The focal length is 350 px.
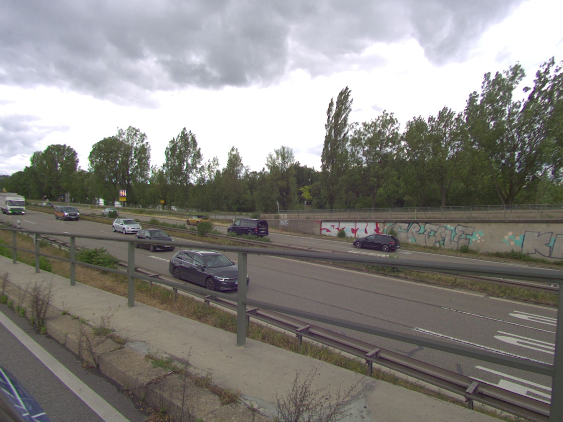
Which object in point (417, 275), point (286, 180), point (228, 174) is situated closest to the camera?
point (417, 275)

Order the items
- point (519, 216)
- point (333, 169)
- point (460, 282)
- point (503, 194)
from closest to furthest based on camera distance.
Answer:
point (460, 282), point (519, 216), point (503, 194), point (333, 169)

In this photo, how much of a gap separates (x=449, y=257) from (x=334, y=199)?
29.3 meters

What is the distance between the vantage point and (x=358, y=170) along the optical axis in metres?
44.5

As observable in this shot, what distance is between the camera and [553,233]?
86.9ft

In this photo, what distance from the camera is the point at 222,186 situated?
72.9 metres

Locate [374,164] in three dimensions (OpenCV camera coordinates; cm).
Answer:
(1170, -576, 4394)

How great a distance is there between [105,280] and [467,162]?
111 feet

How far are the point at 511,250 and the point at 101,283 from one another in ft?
97.0

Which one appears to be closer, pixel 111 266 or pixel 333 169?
pixel 111 266

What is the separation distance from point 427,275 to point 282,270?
7.93m

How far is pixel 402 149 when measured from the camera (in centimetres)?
4325

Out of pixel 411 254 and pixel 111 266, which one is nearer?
pixel 111 266

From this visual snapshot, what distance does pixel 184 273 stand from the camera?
16129mm

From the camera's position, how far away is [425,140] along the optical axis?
37550 millimetres

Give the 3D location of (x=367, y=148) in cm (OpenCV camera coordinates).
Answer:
(1126, -790, 4539)

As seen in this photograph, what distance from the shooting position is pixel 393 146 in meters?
45.2

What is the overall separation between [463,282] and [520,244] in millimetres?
14436

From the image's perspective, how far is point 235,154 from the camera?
242 ft

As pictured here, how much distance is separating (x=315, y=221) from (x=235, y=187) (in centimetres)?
3318

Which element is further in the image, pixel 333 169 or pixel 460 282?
pixel 333 169

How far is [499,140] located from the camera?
1590 inches

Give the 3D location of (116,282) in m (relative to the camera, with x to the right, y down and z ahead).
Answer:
(-7.11, 3.02, 15.35)
